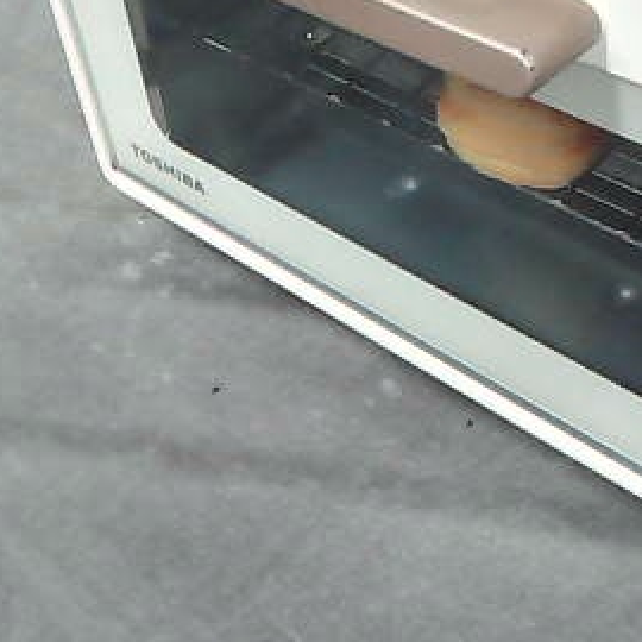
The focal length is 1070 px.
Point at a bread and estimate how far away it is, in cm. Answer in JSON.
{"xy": [521, 141], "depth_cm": 30.9}
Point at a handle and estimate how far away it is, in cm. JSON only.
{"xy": [500, 34], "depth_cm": 22.8}
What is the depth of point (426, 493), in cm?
38.3
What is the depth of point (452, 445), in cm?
39.4
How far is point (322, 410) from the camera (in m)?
0.409
